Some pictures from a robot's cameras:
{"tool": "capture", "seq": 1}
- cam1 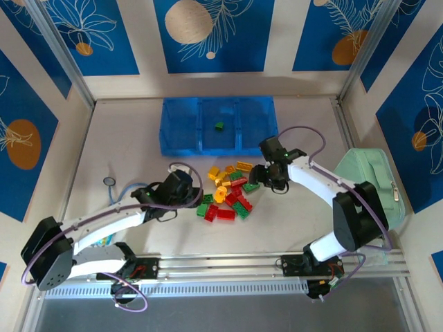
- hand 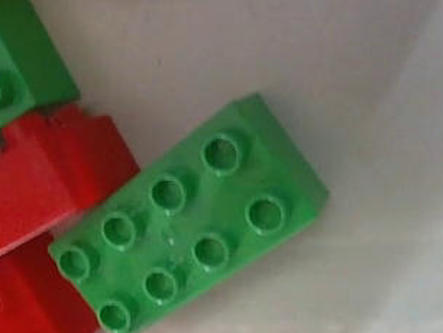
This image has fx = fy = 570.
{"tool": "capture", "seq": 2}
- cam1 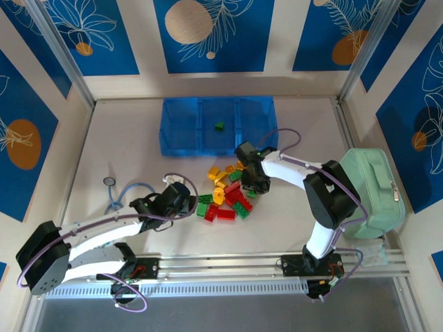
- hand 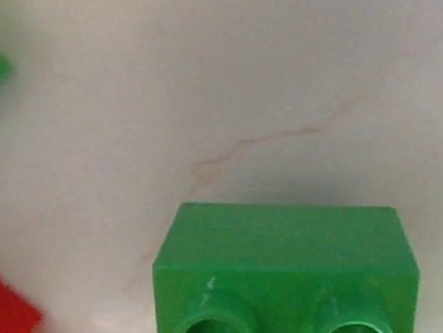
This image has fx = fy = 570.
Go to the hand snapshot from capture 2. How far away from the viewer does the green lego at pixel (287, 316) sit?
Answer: 0.070 meters
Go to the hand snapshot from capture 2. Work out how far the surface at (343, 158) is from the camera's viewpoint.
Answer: 0.094 meters
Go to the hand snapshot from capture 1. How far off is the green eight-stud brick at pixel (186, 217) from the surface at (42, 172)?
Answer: 0.033 meters
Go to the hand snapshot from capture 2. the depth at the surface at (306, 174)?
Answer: 0.096 meters
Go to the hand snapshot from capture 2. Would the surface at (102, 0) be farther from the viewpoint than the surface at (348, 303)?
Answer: yes
